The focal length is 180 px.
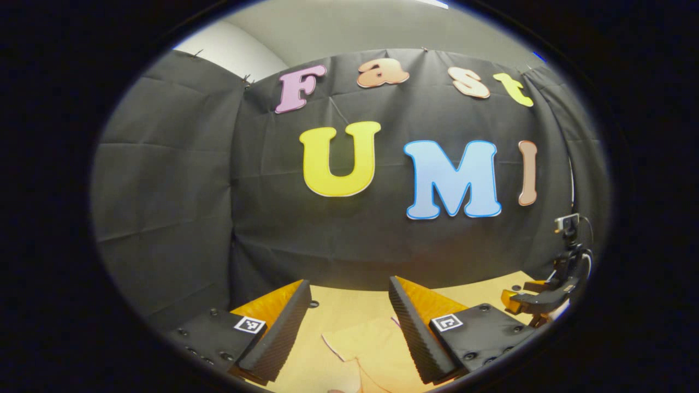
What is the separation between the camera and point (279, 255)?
739 millimetres

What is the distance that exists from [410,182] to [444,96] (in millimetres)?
499

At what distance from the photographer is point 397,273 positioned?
0.668 m

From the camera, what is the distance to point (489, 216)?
0.534m

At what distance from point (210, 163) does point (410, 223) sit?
101.5 cm

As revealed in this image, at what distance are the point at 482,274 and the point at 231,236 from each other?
129.0 centimetres

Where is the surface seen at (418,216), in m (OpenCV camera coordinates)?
(0.265, 0.071, 0.636)

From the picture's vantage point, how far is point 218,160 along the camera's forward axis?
72.5 centimetres

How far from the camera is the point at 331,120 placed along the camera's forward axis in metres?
0.698

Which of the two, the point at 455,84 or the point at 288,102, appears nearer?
the point at 455,84

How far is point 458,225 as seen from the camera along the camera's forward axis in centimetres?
59.2

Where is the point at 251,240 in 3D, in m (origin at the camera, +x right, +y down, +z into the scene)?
(-0.498, 0.233, 0.761)

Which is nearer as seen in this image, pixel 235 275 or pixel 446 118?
pixel 446 118

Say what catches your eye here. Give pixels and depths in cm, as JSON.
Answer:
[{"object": "table", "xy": [349, 305], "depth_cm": 57.8}]

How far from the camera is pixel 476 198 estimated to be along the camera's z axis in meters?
0.530

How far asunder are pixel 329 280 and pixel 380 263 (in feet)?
0.806

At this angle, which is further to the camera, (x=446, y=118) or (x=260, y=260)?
(x=260, y=260)

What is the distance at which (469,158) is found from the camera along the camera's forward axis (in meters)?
0.535
